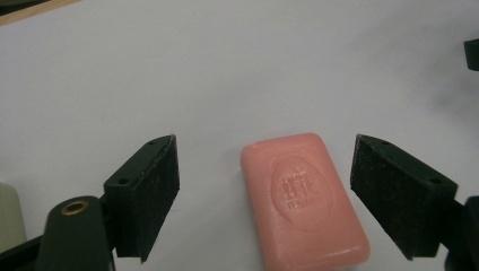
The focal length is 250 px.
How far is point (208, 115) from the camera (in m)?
0.194
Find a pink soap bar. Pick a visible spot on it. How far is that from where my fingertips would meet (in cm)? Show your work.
Where the fingertips would meet: pixel (261, 149), depth ≈ 11.2 cm
Pink soap bar: pixel (313, 239), depth ≈ 11.8 cm
Ahead = object depth − fingertip depth = 11.8 − 11.2 = 0.6 cm
Right of the fingertips ≈ 2.6 cm
Down from the fingertips ≈ 4.4 cm
Distance = √(ahead² + right² + down²) = √(0.6² + 2.6² + 4.4²) = 5.1 cm
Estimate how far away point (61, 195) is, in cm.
15.9
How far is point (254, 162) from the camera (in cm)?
14.3
